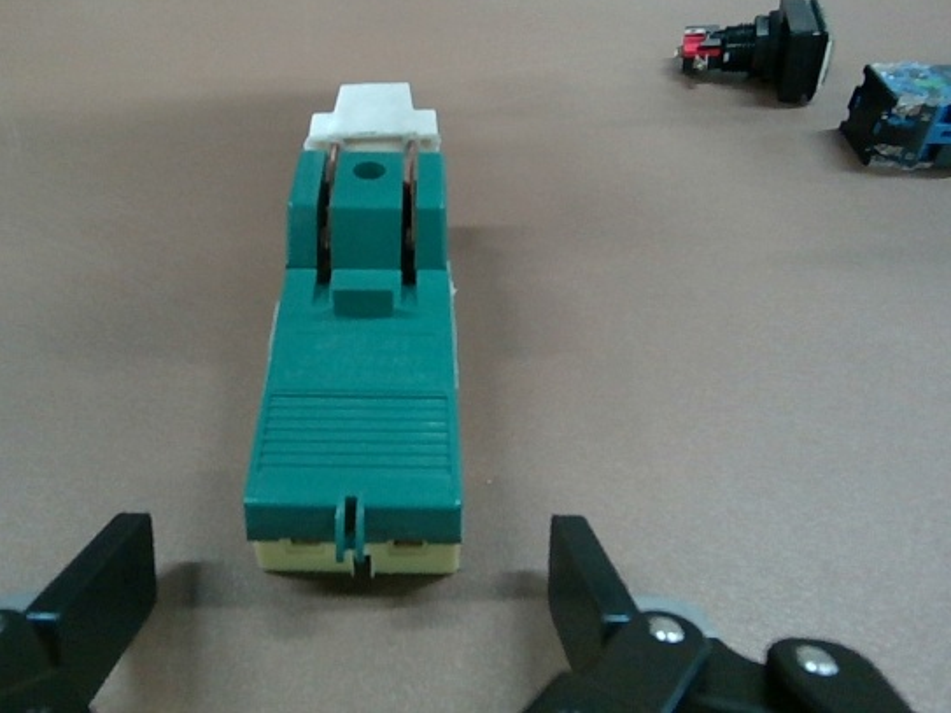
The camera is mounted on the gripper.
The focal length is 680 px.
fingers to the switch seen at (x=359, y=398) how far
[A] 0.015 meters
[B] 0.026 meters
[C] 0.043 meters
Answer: [C] 0.043 meters
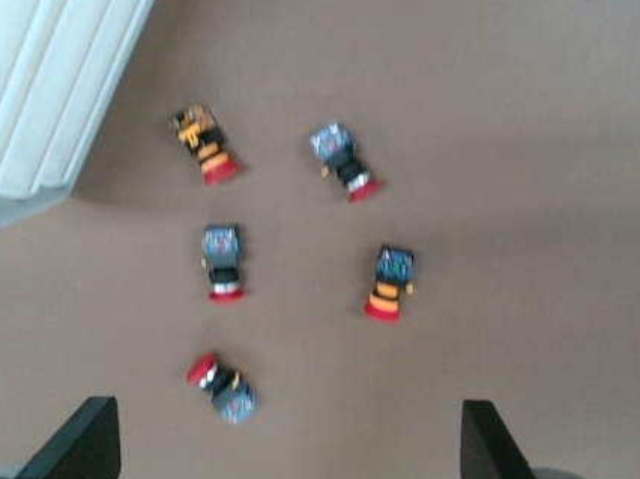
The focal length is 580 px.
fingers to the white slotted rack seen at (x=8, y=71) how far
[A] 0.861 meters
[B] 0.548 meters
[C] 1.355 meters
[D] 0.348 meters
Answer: [D] 0.348 meters
